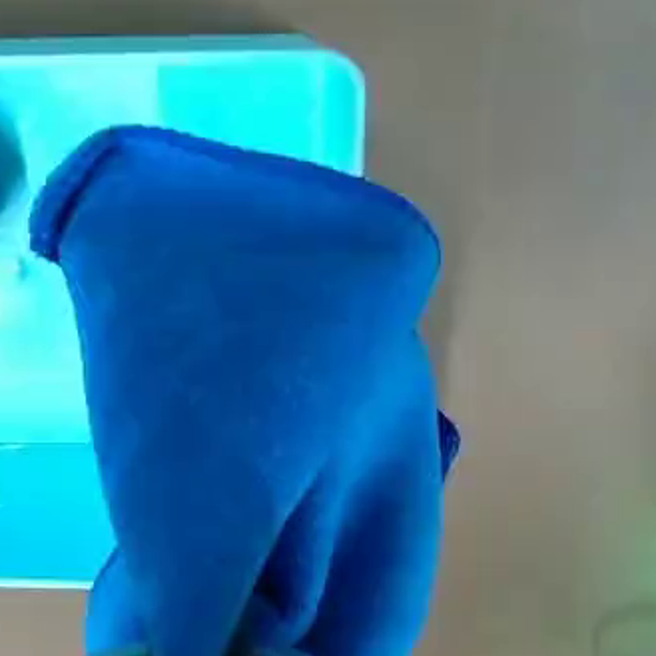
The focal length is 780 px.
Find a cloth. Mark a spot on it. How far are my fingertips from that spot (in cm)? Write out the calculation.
Where the fingertips would meet: pixel (213, 603), depth ~ 15.6 cm
Cloth: pixel (250, 288), depth ~ 13.6 cm
Ahead = object depth - fingertip depth = 13.6 - 15.6 = -2.0 cm
Right of the fingertips ~ 0.8 cm
Down from the fingertips ~ -6.2 cm
Straight-line distance = sqrt(ahead**2 + right**2 + down**2) = sqrt((-2.0)**2 + 0.8**2 + (-6.2)**2) = 6.6 cm
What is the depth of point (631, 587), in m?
0.490
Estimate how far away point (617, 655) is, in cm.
52.2
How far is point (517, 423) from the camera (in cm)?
43.2
